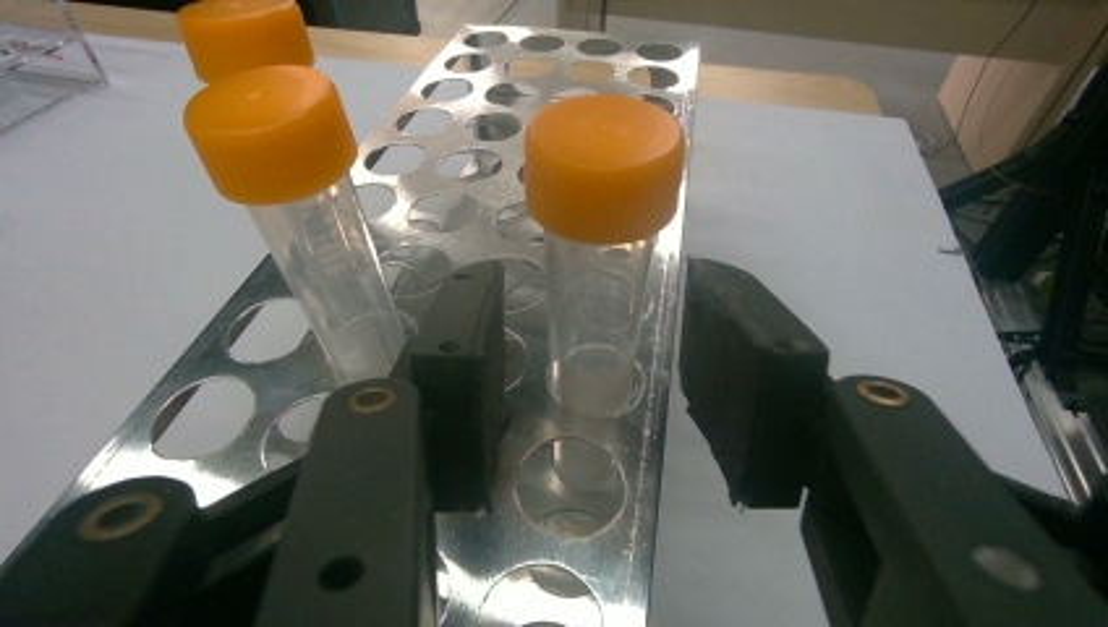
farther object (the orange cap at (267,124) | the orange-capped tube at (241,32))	the orange-capped tube
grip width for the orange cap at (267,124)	2 centimetres
